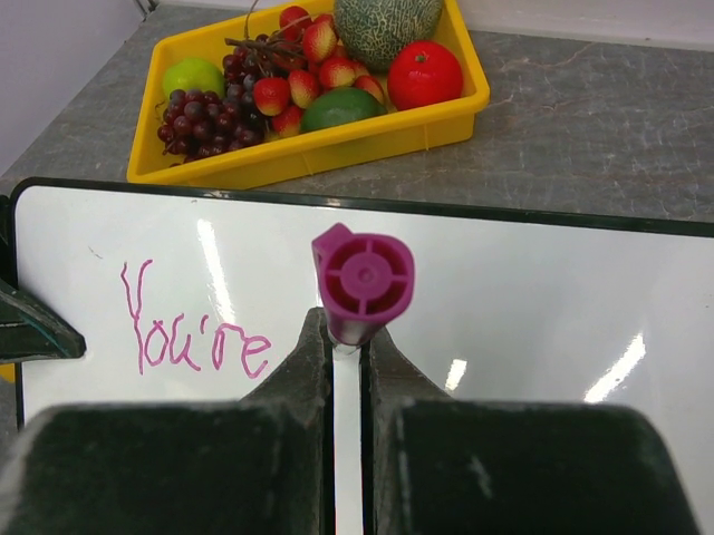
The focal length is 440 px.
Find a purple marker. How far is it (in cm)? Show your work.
Location: (365, 270)
Edges: (319, 289), (414, 274)
Size in pixels = sqrt((414 - 319)**2 + (289 - 274)**2) = 96 px
Real size ~ 1.4 cm
Distance from the camera = focal length * real size / size in pixels = 440 * 1.4 / 96 = 6.4 cm
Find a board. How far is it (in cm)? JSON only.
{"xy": [186, 287], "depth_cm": 24.2}
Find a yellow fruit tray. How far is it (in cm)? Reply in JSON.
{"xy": [420, 128], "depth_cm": 42.3}
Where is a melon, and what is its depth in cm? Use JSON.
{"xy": [375, 28], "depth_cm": 44.6}
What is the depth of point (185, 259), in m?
0.241
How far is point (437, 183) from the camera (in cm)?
43.9
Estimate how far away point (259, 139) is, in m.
0.486
